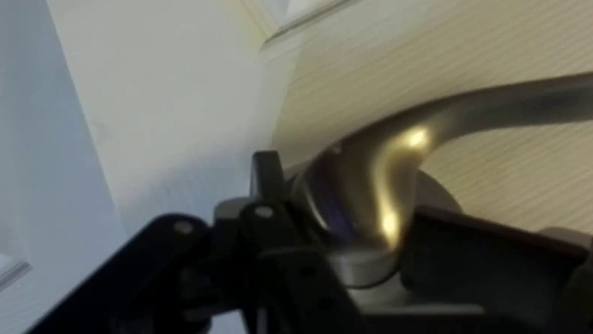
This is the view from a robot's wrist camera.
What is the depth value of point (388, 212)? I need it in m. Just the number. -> 0.131
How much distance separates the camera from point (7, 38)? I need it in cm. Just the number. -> 33.0
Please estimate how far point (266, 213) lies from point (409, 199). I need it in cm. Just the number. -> 3.8
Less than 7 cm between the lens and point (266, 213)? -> no
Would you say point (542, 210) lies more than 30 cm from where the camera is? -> no
